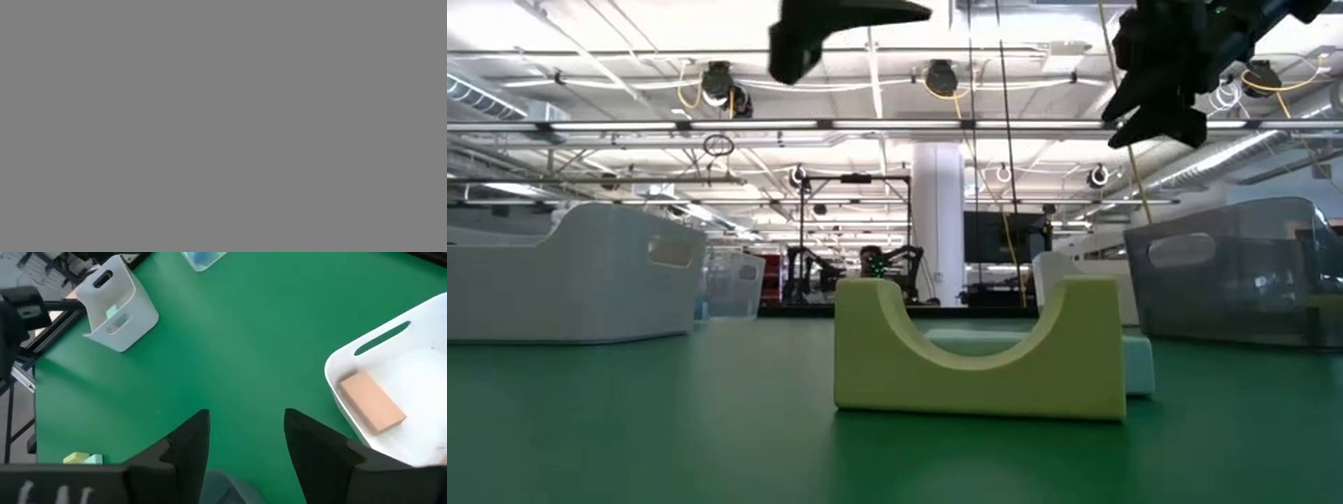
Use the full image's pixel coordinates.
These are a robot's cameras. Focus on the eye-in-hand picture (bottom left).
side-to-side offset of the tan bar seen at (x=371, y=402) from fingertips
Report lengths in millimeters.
140 millimeters right

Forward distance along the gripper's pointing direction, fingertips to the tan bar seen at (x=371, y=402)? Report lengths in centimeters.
About 11.1 centimeters

